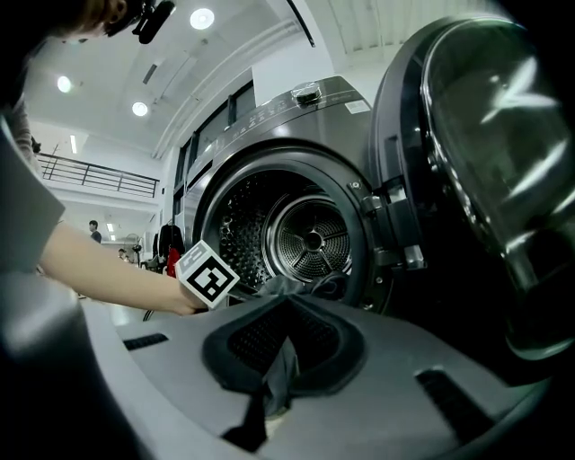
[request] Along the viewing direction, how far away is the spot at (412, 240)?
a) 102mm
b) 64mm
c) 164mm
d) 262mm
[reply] a
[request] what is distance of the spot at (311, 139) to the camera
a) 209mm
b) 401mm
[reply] a
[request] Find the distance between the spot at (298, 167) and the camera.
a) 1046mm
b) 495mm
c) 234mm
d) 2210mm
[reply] c
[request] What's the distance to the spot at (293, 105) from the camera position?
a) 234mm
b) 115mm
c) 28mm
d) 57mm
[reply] a
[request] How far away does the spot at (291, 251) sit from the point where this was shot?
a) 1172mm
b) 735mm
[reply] b
